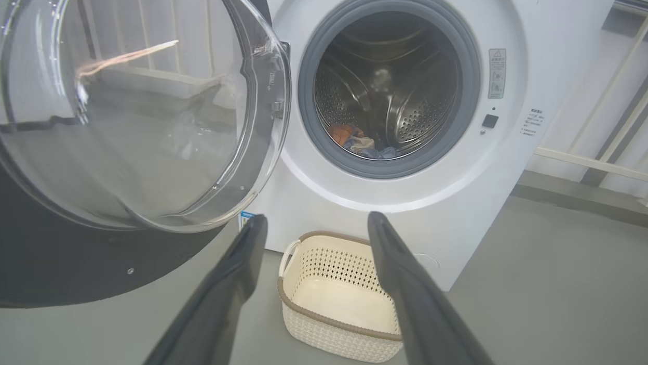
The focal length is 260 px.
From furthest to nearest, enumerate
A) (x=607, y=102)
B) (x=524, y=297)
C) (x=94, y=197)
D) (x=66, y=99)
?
(x=607, y=102)
(x=524, y=297)
(x=94, y=197)
(x=66, y=99)

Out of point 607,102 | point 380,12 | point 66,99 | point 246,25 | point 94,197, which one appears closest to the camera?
point 66,99

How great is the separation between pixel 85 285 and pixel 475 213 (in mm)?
600

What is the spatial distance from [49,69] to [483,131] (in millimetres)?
545

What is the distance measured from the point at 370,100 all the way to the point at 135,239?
666 millimetres

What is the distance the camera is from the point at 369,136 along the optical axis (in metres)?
0.715

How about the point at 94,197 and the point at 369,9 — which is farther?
the point at 369,9

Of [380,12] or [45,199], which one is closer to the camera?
[45,199]

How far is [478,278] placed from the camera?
27.93 inches

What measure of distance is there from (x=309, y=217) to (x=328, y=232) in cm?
5.8

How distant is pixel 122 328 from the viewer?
1.551 feet

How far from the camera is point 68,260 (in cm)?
20.8

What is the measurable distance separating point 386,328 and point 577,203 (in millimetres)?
1265

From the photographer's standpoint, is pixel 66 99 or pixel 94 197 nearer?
pixel 66 99

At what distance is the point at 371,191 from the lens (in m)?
0.549

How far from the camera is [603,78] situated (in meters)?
1.015

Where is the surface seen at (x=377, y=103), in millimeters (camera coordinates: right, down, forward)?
(158, -233, 745)

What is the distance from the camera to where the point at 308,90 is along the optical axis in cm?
46.5

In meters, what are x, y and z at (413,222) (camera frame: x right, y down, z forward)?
(0.192, 0.086, 0.546)

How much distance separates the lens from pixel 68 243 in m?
0.204

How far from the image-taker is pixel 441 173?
50.1 centimetres

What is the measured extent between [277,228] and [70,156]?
48.1cm

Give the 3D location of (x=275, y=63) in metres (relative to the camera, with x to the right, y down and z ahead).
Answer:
(-0.058, -0.141, 0.297)
